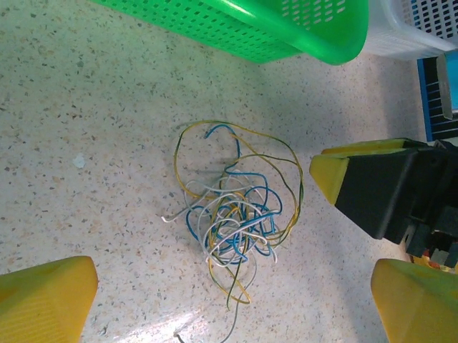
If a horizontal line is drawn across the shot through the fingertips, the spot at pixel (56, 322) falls below it.
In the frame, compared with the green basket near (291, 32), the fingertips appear lower.
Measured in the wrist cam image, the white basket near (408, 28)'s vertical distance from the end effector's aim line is 7.5 cm up.
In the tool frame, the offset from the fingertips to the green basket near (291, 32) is 3.9 cm right, 7.1 cm up and 14.4 cm forward.
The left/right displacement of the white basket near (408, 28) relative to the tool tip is 18.4 cm right.
